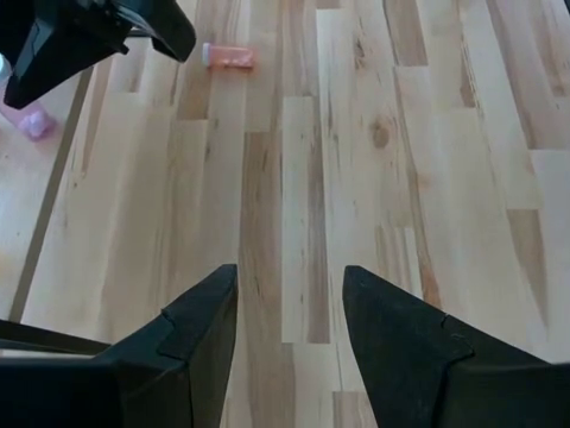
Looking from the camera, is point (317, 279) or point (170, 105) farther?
point (170, 105)

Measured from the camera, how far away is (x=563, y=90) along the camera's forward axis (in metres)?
0.453

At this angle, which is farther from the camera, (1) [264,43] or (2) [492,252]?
(1) [264,43]

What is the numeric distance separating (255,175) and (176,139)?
104mm

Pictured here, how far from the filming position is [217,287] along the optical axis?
87mm

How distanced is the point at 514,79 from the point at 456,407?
1.653ft

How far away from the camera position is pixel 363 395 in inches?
13.14

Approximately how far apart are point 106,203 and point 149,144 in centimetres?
8.3

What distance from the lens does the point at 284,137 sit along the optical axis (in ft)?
1.426

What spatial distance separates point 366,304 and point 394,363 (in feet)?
0.051

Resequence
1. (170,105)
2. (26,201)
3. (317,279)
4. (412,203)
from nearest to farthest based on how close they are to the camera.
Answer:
1. (26,201)
2. (317,279)
3. (412,203)
4. (170,105)

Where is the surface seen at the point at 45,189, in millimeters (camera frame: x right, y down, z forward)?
(-161, -16, 248)

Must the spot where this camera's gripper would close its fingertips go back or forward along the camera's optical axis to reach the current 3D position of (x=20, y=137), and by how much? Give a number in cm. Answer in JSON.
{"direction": "forward", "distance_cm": 15.3}

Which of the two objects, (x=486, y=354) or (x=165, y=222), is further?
(x=165, y=222)

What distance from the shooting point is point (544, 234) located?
1.270 feet

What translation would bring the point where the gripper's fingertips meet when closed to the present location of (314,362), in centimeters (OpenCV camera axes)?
(2.2, 11.2, 23.4)

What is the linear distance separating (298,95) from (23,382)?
0.453 metres

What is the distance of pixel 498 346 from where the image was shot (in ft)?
0.215

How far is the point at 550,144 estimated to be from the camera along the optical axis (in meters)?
0.426

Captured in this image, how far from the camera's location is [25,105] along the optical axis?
0.239m

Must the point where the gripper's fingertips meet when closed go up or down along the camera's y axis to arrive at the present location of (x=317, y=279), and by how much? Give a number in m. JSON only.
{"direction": "down", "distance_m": 0.044}

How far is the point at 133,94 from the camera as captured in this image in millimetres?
461

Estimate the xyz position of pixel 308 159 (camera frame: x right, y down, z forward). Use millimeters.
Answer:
(25, -59, 423)

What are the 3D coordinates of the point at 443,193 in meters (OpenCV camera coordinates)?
(0.163, -0.021, 0.406)

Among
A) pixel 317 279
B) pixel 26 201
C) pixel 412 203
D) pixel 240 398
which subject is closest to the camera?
pixel 26 201

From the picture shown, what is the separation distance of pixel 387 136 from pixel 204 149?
0.204 m

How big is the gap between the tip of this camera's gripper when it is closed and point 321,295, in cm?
26.5
